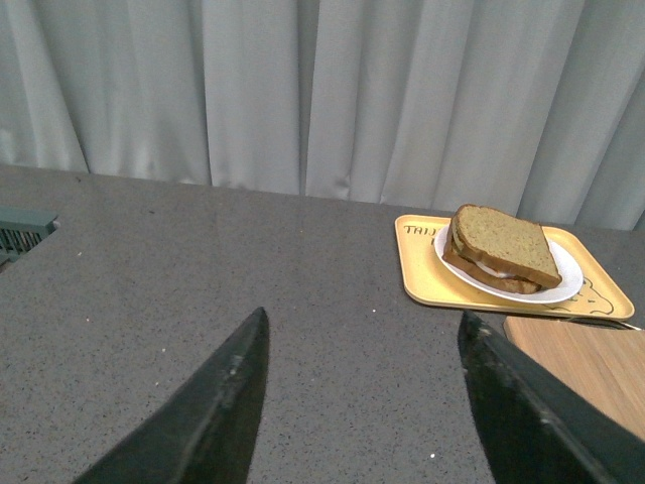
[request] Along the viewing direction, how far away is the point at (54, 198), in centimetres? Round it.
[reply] 71 cm.
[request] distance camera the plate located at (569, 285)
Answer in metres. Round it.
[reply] 0.54 m.
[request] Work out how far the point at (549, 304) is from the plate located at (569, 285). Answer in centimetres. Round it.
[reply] 4 cm.
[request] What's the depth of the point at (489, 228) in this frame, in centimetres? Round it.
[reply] 56 cm.
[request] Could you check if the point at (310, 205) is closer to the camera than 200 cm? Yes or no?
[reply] Yes.
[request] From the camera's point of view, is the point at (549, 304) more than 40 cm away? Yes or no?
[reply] Yes.
